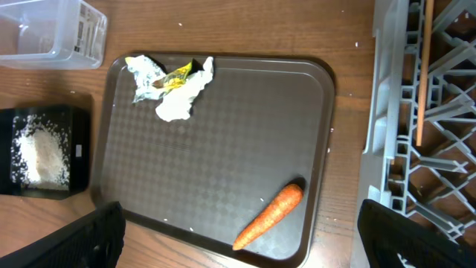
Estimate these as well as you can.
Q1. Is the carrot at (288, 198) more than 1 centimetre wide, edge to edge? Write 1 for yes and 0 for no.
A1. 1

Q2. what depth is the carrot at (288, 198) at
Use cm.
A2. Around 31.8 centimetres.

